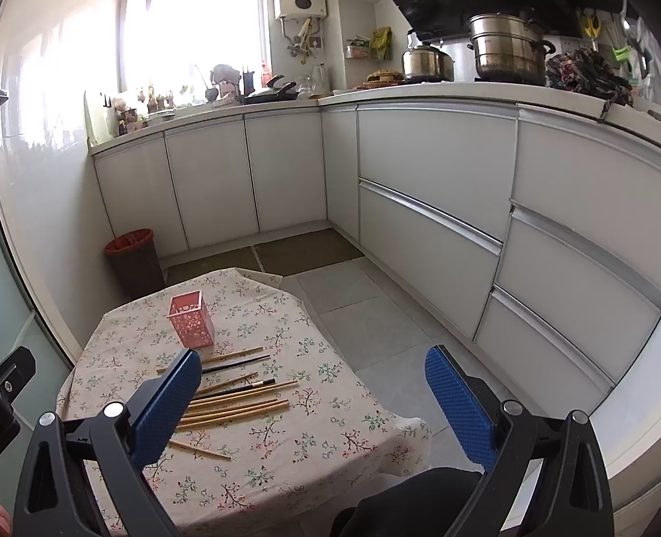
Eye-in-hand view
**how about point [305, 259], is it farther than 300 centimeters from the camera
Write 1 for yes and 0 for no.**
0

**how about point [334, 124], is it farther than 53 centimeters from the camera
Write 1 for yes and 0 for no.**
1

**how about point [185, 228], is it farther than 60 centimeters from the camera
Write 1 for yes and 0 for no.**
1

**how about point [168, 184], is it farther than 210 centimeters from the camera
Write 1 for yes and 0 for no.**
0

